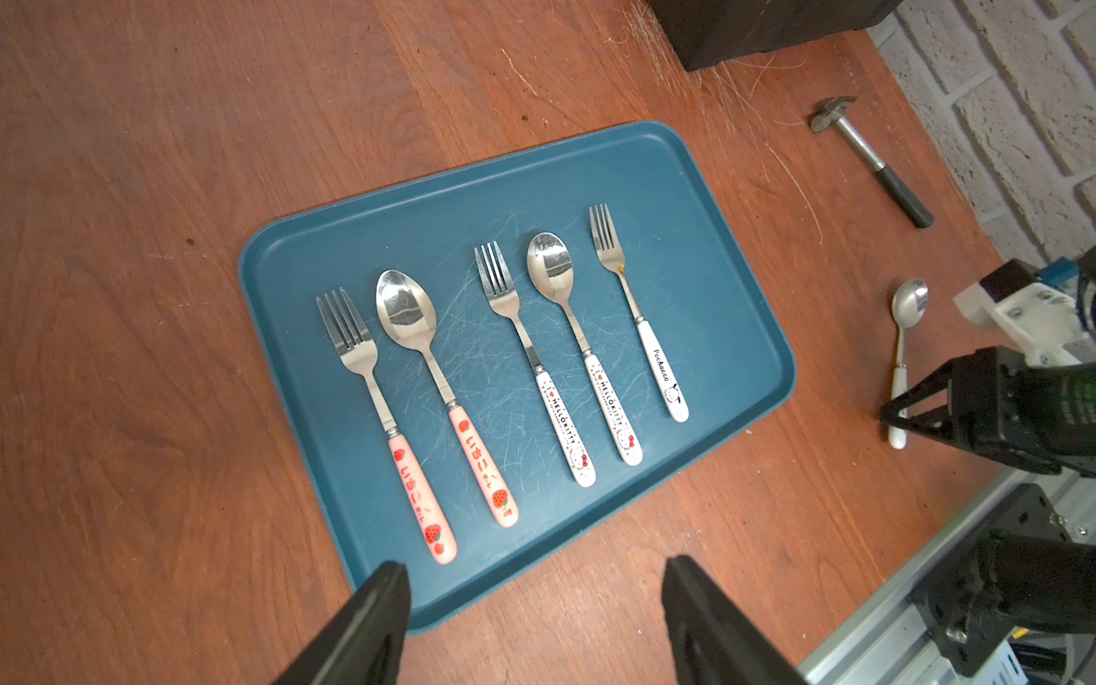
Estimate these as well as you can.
Question: Point to any matching white-handled fork. If something is missing from the image, reply "skip".
Answer: (636, 314)

Question: Give the pixel coordinates of a Hello Kitty fork. If something is missing from the image, reply "skip".
Answer: (535, 368)

Question: Locate a spoon with one point. If something is missing from the image, reply "skip".
Answer: (902, 356)

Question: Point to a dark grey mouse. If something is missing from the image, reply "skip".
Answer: skip

Question: Give a pixel on the blue tray, and its distance along the optical axis in mm. If something is missing from the image, reply "skip".
Answer: (712, 297), 347 millimeters

